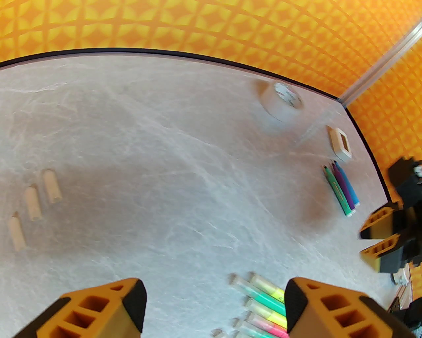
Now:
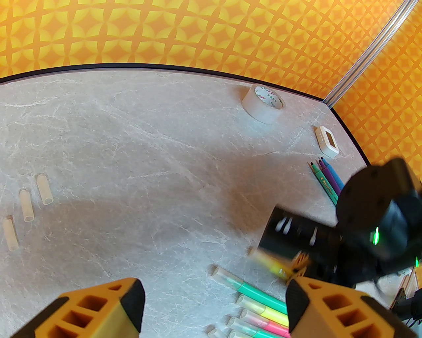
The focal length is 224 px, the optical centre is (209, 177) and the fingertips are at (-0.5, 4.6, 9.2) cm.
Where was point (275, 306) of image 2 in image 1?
[281, 310]
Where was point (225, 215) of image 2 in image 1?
[239, 219]
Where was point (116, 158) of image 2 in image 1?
[129, 154]
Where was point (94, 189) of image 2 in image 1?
[105, 187]
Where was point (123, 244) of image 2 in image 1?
[136, 247]
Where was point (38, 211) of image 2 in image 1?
[46, 209]
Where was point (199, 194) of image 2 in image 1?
[214, 195]
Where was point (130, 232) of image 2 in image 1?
[142, 235]
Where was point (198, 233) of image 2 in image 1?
[212, 237]
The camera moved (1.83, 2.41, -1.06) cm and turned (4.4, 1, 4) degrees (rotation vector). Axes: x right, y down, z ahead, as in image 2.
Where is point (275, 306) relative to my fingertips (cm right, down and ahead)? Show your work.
Match in image 1: (281, 310)
Lens distortion: too large to triangulate
Estimated depth ≈ 24.1 cm
Right of the camera ≈ 8.5 cm
Down from the camera ≈ 16.6 cm
From the fingertips = (right, down, depth) - fingertips = (8.5, 16.6, 24.1) - (-0.5, 4.6, 9.2) = (9.0, 12.0, 14.9) cm
Is that point where the fingertips would close? no
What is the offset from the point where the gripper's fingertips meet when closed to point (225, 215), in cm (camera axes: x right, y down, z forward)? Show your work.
Match in image 1: (239, 219)
Lens distortion: small
Corrected for the turn = (239, 219) rotated by (-4.4, -1, -4) degrees = (239, 235)
Disparity in y = 235 - 215 = 20 px
Pixels from centre = 235 - 177 = 58 px
Depth = (focal length * move down - pixels from centre * move ahead) / disparity = (224 * 2.41 - 58 * (-1.06)) / 20 = (539.84 - (-61.48)) / 20 = 601.32 / 20 = 30.1 cm
Right of the camera = (x - centre x) * depth / focal length = (225 - 209) * 30.1 / 224 = 2.1 cm
Down from the camera = (y - centre y) * depth / focal length = (215 - 177) * 30.1 / 224 = 5.1 cm
From the fingertips = (right, down, depth) - fingertips = (2.1, 5.1, 30.1) - (-0.5, 4.6, 9.2) = (2.6, 0.5, 20.9) cm
Is that point where the fingertips would close? no
